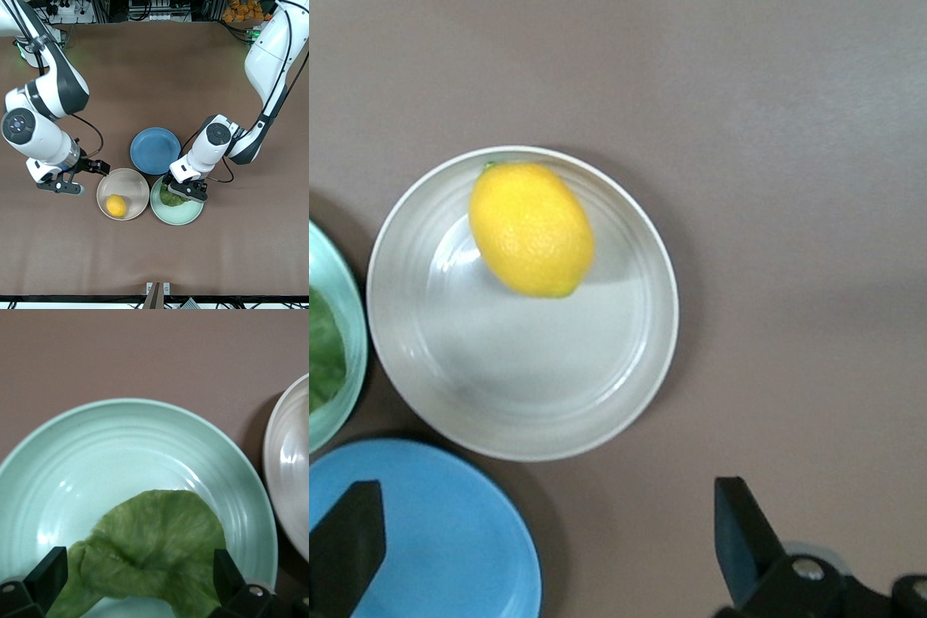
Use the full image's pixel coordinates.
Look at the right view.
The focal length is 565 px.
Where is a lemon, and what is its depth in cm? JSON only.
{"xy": [533, 227], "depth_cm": 30.2}
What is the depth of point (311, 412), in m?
0.386
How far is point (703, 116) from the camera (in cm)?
33.6
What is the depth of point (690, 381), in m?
0.363
